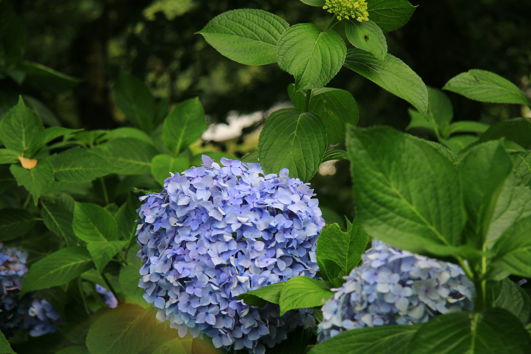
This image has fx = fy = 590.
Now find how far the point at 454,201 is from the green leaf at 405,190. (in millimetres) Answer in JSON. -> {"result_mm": 44}
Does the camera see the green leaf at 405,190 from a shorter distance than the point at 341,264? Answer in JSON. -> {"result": true}
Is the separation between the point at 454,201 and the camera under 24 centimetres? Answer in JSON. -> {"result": false}
